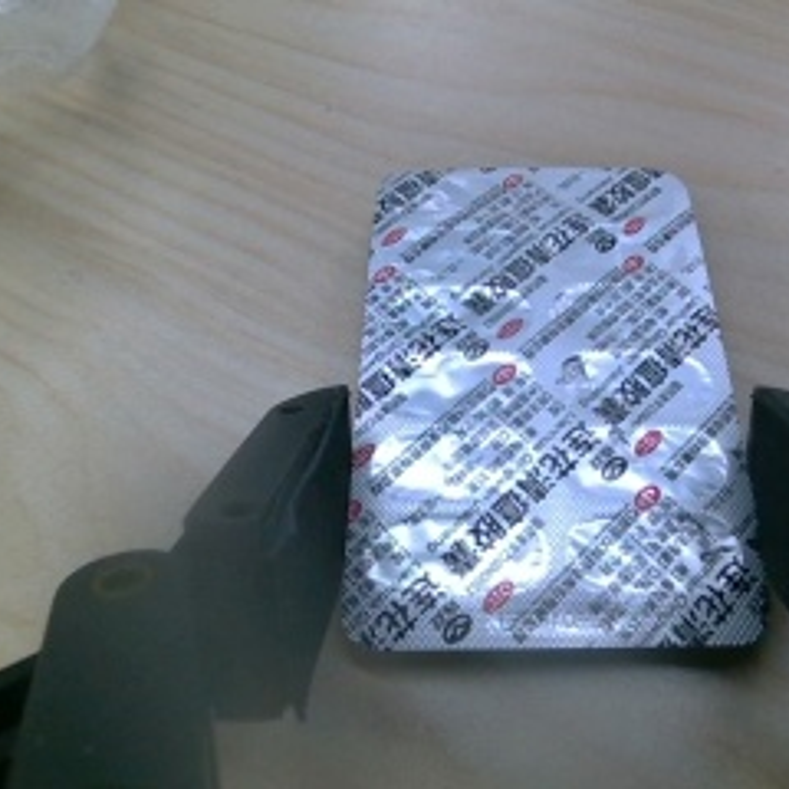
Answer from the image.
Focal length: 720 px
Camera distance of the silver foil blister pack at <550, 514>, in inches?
3.3 inches.
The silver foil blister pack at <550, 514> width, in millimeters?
48 millimeters.
